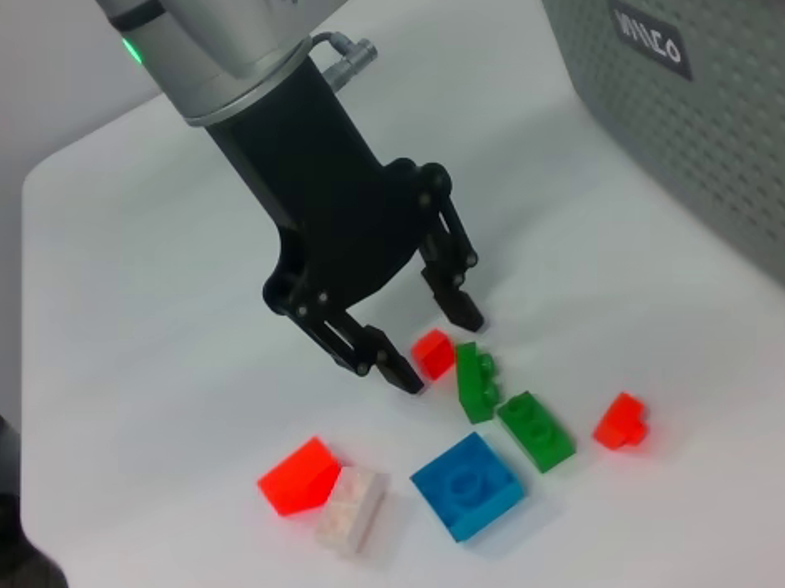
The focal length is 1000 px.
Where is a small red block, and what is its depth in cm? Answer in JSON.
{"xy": [431, 352], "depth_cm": 43.2}
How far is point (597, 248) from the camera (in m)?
0.453
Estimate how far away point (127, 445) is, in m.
0.496
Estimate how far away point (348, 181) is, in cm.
37.1
